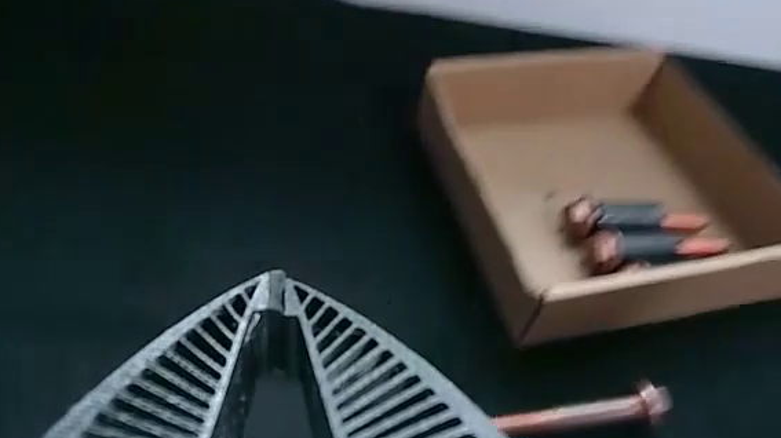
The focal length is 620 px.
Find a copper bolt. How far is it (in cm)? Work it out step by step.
Location: (648, 407)
Endpoints: (505, 415), (672, 401)
Span in pixels = √((672 − 505)² + (415 − 401)²) = 168 px
Real span ≈ 9.0 cm
Depth = focal length × real span / span in pixels = 620 × 9.0 / 168 = 33.2 cm
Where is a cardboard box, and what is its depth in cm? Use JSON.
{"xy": [533, 131], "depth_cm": 49.9}
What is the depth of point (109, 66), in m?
0.498
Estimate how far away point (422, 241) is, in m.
0.387
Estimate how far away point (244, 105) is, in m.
0.477
